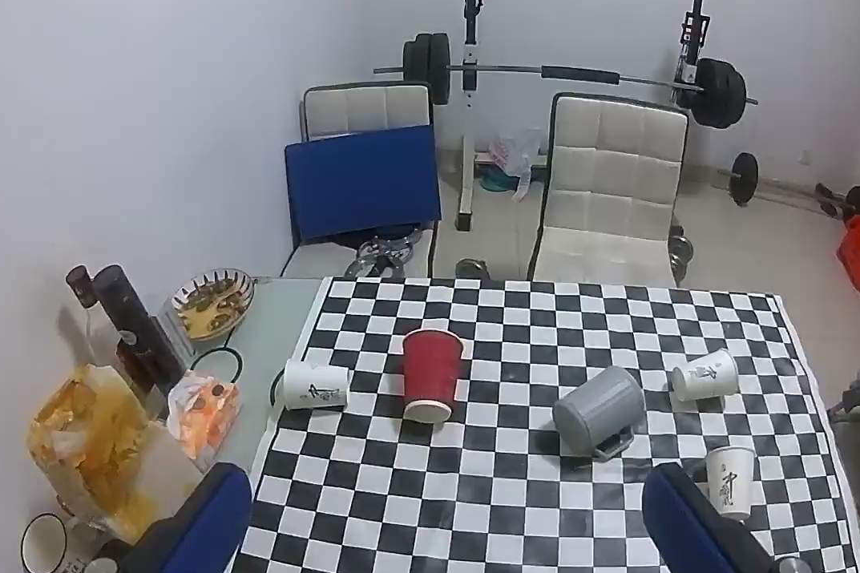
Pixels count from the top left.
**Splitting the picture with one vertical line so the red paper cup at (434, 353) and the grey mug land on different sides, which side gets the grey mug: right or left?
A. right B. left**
A.

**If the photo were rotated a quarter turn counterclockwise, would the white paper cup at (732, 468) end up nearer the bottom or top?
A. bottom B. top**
B.

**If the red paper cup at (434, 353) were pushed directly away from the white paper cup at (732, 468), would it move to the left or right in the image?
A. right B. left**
B.

